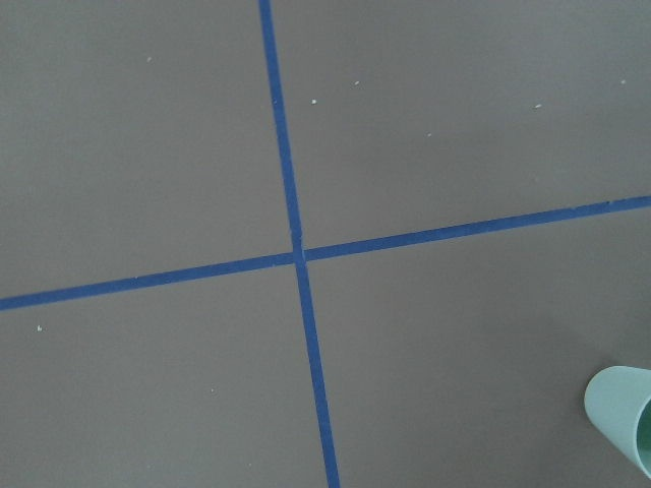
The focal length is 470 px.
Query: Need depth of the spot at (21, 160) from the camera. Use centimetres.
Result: The camera is 41.4 centimetres from the spot at (21, 160).
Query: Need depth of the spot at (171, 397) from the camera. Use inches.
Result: I'd say 15.9 inches.
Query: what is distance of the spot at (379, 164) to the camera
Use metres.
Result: About 0.414 metres.
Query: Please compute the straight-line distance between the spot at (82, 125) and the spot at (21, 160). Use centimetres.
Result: 6.2 centimetres
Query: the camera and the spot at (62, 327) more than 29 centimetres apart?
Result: Yes
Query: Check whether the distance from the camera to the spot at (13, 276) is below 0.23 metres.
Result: No
